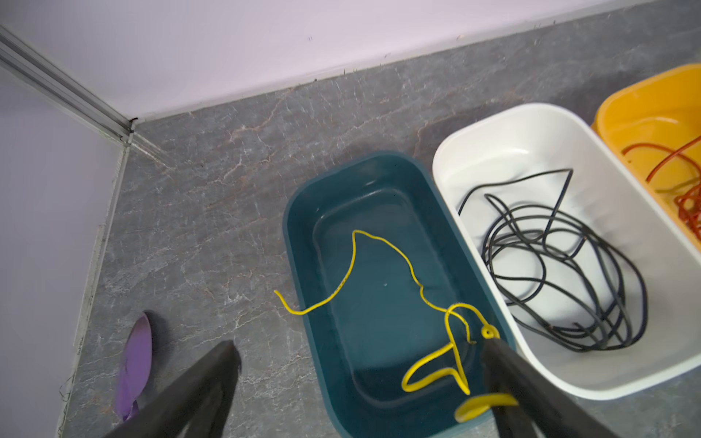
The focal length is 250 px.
Give me the range from the camera to the spot at pixel [307, 189]. Give it in centimeters. A rough figure will do. Answer in a sentence.
The spot at pixel [307, 189] lies at roughly 28 centimeters from the camera.
Where along the depth axis is the spot at pixel [98, 191], counting from the camera? Give it in centimeters. A rough figure will do. Answer in a sentence.
Seen from the camera, the spot at pixel [98, 191] lies at a depth of 41 centimeters.
Estimate how far from the lens the spot at pixel [310, 115] is. Give it in centimeters. A rough figure will do. Answer in a sentence.
The z-distance from the camera to the spot at pixel [310, 115] is 40 centimeters.
Guess how far the spot at pixel [508, 324] is from the lens. Give it in centimeters. A rough figure will do. Answer in a sentence.
The scene depth at the spot at pixel [508, 324] is 20 centimeters.
please estimate depth for the spot at pixel [158, 144]
Give it in centimeters. A rough figure will do. Answer in a sentence.
In camera coordinates, the spot at pixel [158, 144] has a depth of 43 centimeters.
How long would a straight line from the spot at pixel [98, 191] to the spot at pixel [608, 415] be? Give it in centimeters. A rough figure will do. Answer in a sentence.
The 3D distance between the spot at pixel [98, 191] and the spot at pixel [608, 415] comes to 72 centimeters.
how far between the spot at pixel [158, 144] and the spot at pixel [508, 324]
Give it in centimeters. A rough figure will do. Answer in a sentence.
The spot at pixel [158, 144] and the spot at pixel [508, 324] are 56 centimeters apart.
